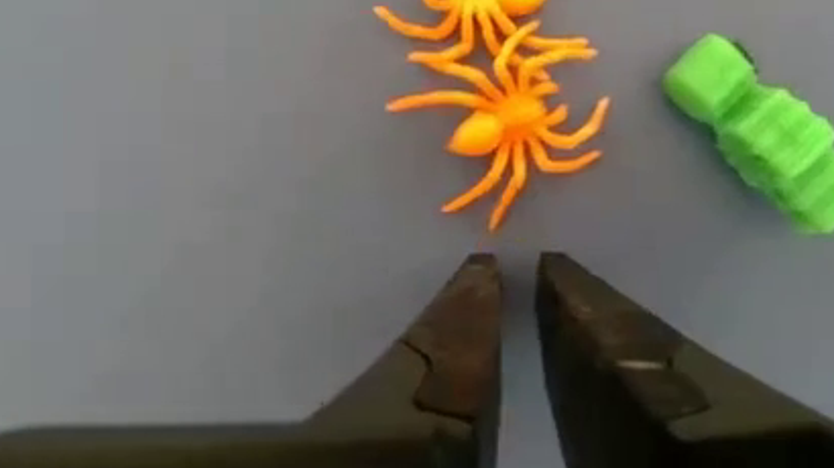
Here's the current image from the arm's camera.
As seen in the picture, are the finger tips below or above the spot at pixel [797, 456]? above
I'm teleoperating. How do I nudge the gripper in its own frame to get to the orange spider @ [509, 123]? left 0.1 cm / up 2.7 cm / forward 0.8 cm
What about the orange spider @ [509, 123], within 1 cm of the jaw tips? no
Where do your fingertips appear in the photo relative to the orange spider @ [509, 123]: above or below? below
